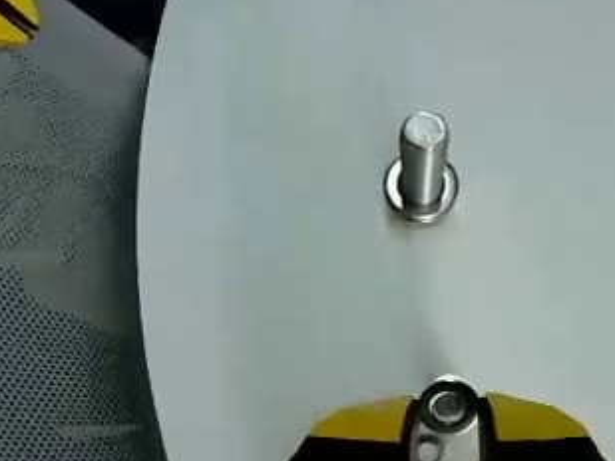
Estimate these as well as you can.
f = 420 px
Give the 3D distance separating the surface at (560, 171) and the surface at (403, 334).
4.9 inches.
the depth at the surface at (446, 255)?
7.7 inches.
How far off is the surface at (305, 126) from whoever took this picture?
9.4 inches.
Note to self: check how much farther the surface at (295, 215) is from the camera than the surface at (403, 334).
1.3 inches.
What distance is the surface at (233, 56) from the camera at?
10.9 inches.
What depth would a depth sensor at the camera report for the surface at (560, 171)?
7.7 inches.
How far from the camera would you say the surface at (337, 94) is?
9.6 inches.
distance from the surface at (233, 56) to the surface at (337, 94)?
3.5 inches.
